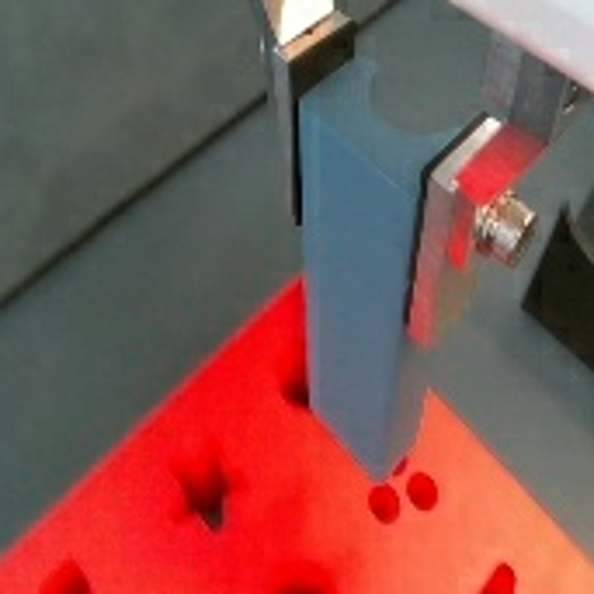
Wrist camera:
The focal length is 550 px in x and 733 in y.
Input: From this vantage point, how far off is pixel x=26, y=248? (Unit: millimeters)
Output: 376
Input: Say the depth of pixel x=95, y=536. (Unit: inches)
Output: 9.9
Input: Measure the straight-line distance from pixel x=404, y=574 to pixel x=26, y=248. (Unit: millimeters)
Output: 291
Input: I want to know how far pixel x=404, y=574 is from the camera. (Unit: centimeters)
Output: 24.1
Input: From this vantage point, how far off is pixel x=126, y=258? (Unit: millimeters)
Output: 393
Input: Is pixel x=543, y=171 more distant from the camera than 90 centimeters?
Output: no
